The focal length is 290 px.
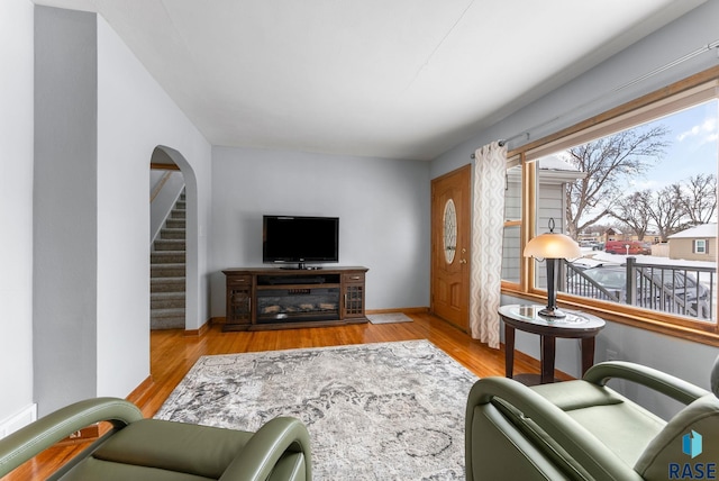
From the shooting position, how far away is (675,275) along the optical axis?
6.12 ft

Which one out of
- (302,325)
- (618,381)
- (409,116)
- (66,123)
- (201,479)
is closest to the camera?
(201,479)

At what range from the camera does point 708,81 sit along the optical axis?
5.24ft

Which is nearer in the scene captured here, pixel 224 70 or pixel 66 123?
pixel 66 123

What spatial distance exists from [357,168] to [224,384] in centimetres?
338

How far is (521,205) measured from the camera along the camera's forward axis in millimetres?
2939

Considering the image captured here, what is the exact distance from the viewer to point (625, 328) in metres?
2.01

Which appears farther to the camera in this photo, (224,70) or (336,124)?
(336,124)

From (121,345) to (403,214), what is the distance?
3814 mm

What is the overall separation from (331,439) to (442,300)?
10.0 feet

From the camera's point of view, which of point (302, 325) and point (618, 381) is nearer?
point (618, 381)

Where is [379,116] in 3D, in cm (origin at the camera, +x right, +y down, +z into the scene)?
(21, -132, 309)

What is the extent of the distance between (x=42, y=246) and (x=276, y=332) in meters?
2.48

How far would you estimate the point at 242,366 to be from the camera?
2.64 meters

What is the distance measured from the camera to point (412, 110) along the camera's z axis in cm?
296

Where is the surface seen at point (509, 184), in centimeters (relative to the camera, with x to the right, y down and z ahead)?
(165, -61, 320)

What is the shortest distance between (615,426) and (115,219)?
2.77 meters

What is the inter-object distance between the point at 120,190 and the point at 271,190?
2.41 metres

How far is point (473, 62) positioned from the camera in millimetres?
2133

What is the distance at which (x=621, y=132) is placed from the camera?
2137mm

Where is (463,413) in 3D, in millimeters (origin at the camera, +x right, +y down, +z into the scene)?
(691, 1147, 1935)

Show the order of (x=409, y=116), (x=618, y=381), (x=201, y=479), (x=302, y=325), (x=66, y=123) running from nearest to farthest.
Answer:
(x=201, y=479) < (x=66, y=123) < (x=618, y=381) < (x=409, y=116) < (x=302, y=325)

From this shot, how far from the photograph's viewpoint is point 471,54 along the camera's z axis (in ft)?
6.70
